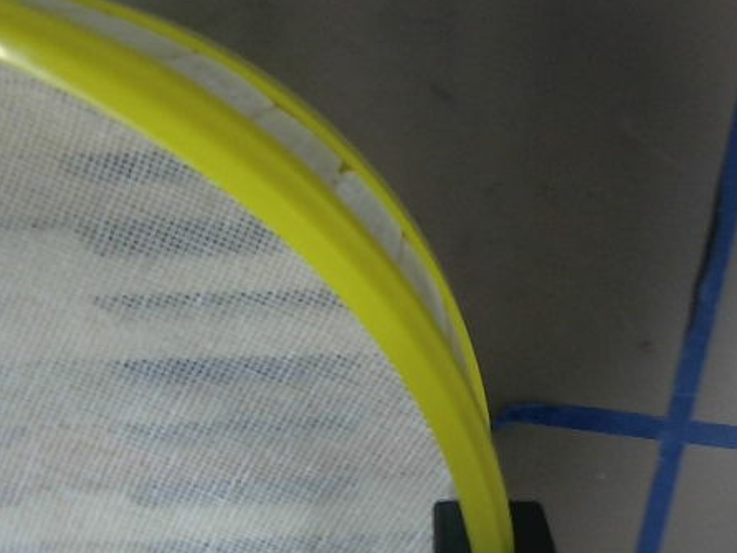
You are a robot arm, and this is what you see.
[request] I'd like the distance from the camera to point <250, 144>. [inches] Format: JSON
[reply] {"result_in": 4.4}
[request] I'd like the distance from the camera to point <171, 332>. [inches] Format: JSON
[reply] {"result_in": 6.4}
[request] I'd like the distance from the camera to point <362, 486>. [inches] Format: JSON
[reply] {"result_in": 6.6}
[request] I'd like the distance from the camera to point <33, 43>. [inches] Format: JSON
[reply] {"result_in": 4.4}
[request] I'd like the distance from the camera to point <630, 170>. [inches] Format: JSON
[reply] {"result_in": 10.5}
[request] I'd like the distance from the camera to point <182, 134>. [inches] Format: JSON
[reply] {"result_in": 4.3}
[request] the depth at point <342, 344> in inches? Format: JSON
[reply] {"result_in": 6.2}
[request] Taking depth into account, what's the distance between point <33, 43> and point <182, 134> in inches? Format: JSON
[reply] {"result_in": 1.0}
